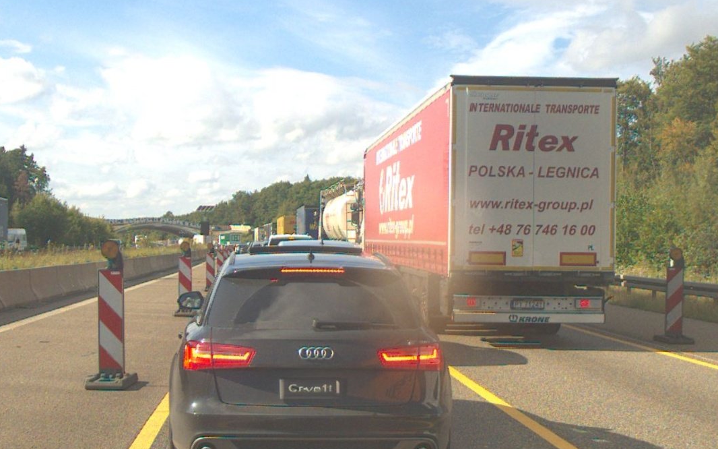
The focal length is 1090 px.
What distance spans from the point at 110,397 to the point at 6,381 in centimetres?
161

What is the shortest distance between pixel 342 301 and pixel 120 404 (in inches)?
182

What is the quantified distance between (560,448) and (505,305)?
851cm

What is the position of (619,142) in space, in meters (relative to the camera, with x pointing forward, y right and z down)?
(16.69, 3.93, -1.18)

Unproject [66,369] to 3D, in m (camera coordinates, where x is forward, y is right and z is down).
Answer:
(12.97, -3.54, 1.67)

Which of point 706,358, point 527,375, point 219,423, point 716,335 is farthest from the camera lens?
point 716,335

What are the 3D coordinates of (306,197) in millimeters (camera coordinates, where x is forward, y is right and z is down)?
(75610, -3676, -1742)

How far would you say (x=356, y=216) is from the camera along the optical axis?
32.2m

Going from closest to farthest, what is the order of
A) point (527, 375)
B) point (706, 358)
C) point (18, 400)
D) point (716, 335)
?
point (18, 400) < point (527, 375) < point (706, 358) < point (716, 335)

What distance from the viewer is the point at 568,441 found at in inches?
342

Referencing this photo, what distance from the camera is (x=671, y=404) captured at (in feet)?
35.5

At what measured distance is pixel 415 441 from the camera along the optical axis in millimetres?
6370

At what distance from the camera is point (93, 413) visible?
969cm

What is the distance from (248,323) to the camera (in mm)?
6475

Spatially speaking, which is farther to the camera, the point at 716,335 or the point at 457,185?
the point at 716,335

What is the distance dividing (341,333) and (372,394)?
0.39 m

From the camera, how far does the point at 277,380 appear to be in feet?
20.2

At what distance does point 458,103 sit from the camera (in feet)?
52.8

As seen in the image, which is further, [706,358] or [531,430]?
[706,358]

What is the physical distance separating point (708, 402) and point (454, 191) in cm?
582

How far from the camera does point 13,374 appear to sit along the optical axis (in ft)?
40.8

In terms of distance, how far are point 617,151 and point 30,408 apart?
973 centimetres

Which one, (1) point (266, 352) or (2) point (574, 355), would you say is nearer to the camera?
(1) point (266, 352)
